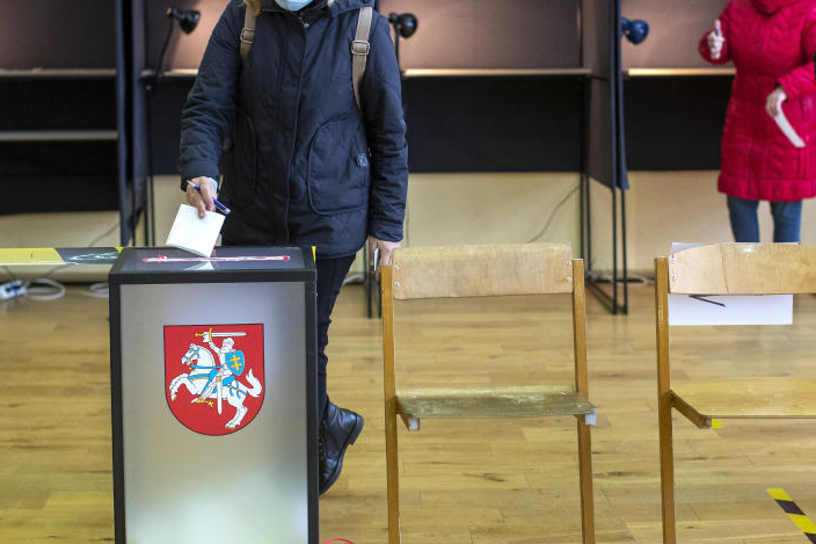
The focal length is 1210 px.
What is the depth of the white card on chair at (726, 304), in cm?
259.6
